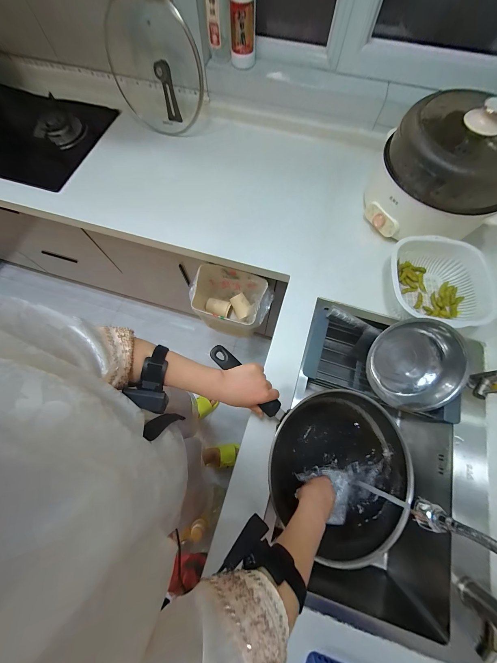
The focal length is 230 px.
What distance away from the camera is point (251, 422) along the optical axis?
0.538 m

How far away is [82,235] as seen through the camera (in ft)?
3.024

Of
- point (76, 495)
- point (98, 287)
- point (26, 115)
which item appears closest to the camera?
point (76, 495)

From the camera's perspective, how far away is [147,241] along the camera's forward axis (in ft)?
2.331

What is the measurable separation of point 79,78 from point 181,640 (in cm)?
138.5

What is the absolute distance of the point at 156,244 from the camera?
28.03 inches

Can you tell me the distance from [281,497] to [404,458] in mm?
281

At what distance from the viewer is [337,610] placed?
1.451ft

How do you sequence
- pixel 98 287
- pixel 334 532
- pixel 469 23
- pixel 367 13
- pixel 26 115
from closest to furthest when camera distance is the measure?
pixel 334 532
pixel 367 13
pixel 26 115
pixel 469 23
pixel 98 287

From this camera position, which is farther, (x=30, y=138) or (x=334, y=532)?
(x=30, y=138)

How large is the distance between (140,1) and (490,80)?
94.2cm

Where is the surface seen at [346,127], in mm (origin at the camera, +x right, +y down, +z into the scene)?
(333, -692, 786)

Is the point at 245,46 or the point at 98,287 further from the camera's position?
the point at 98,287

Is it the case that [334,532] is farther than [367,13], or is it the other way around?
[367,13]

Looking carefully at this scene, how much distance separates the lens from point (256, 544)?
333 millimetres

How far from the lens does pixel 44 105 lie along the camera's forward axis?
78.6 cm

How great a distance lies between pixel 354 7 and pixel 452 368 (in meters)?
1.018

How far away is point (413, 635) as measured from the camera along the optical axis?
1.413 feet

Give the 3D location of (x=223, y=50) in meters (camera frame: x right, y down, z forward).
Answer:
(-0.079, -0.874, 0.722)

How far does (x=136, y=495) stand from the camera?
0.832 ft

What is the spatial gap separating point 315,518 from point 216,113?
119.1 centimetres

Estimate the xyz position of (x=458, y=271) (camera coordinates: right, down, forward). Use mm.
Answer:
(587, -166, 647)

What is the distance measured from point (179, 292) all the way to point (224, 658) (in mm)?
1198
